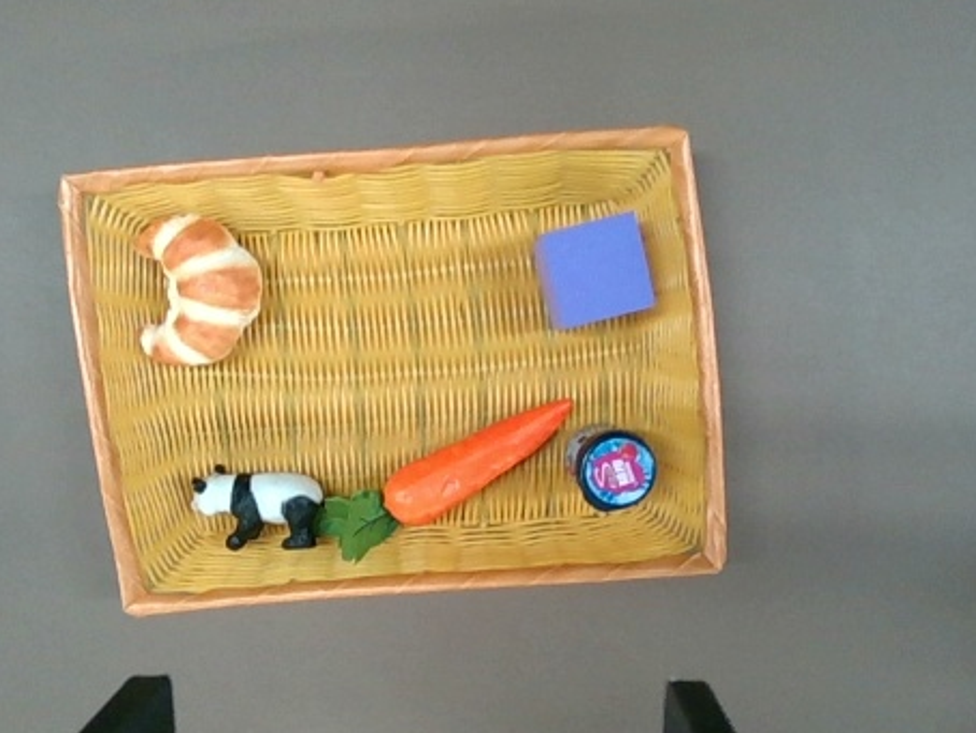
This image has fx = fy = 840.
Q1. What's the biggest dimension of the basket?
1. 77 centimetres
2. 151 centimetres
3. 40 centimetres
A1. 3

